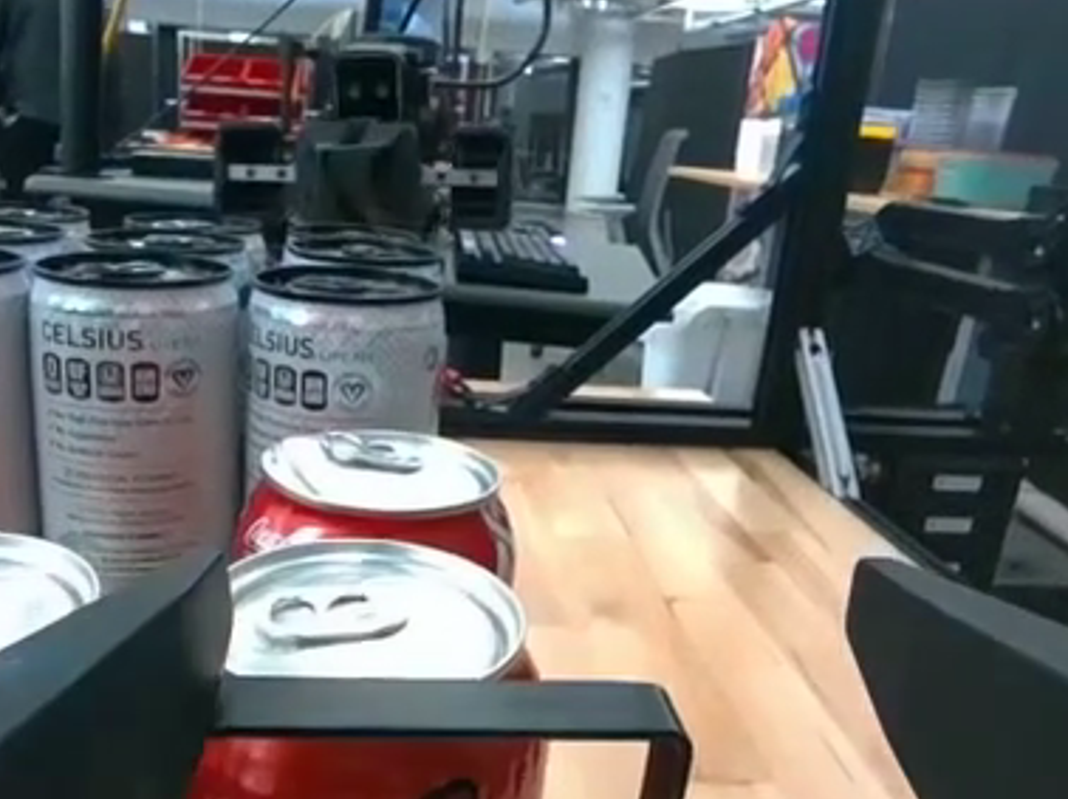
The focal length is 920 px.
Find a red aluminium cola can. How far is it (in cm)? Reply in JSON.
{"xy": [354, 484], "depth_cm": 19.9}
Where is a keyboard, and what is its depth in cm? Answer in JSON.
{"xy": [512, 258], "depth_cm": 111.7}
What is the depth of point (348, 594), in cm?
15.4
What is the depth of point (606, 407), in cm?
82.7
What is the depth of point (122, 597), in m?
0.091
